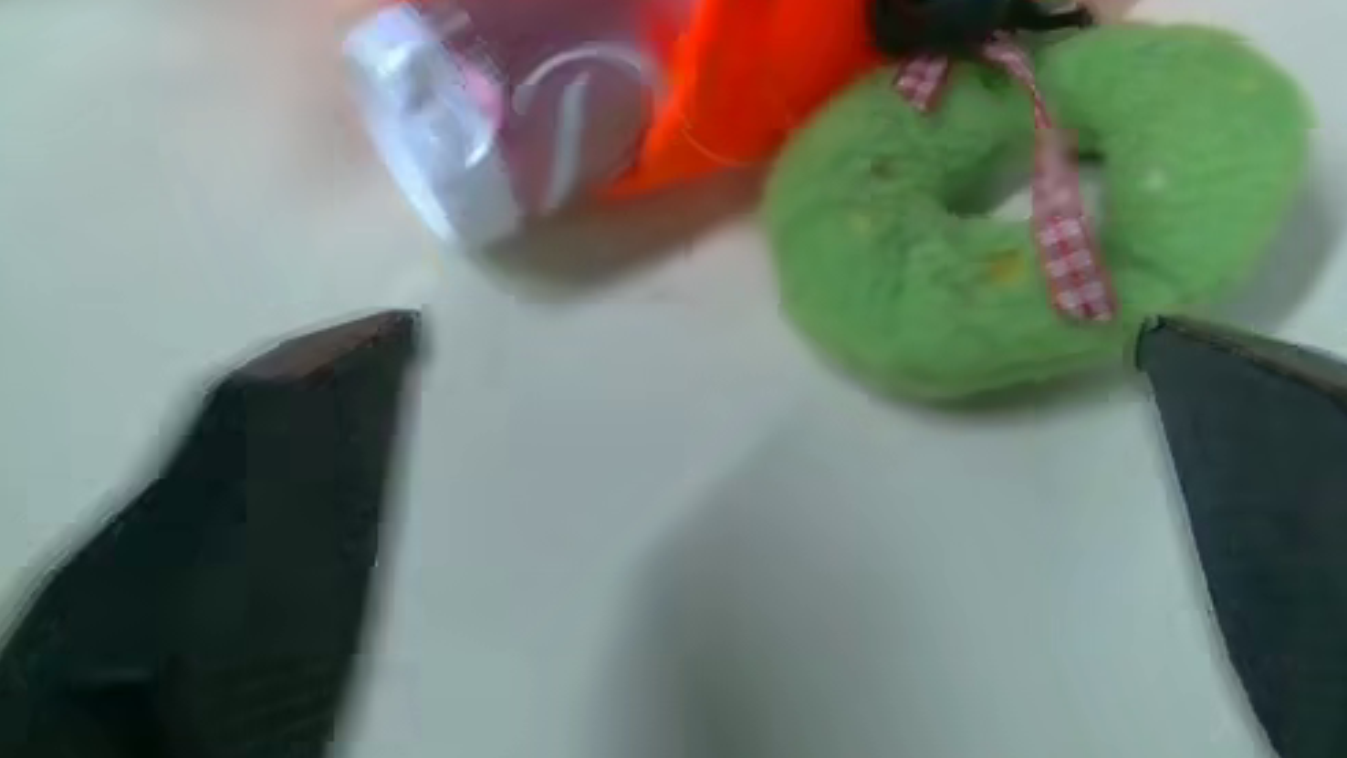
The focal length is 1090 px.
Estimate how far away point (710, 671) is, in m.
0.127
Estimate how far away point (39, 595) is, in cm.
6.2
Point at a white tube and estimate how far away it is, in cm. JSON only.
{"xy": [499, 102], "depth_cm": 14.8}
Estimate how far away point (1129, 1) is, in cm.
18.7
